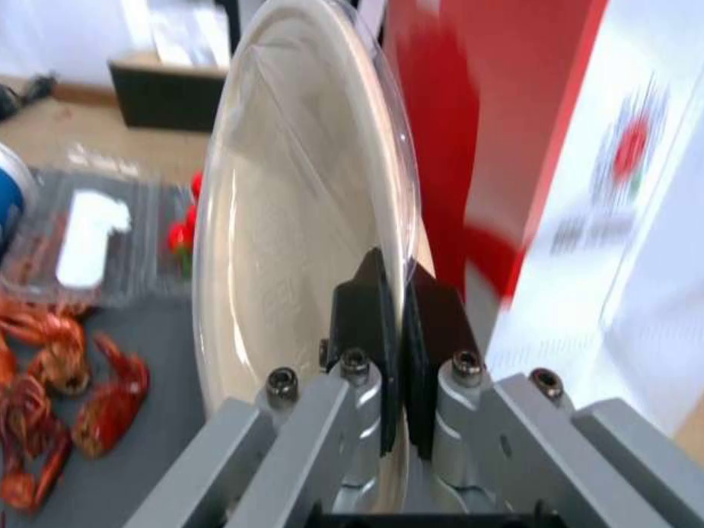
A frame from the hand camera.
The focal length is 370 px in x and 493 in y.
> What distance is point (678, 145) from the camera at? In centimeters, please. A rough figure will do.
Around 17 cm
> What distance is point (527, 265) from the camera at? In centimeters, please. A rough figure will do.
Around 20 cm
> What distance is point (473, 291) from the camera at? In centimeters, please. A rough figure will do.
Around 26 cm
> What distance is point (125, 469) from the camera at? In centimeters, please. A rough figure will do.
Around 22 cm
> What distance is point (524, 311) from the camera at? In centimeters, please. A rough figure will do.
Around 22 cm
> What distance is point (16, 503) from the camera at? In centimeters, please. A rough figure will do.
Around 20 cm
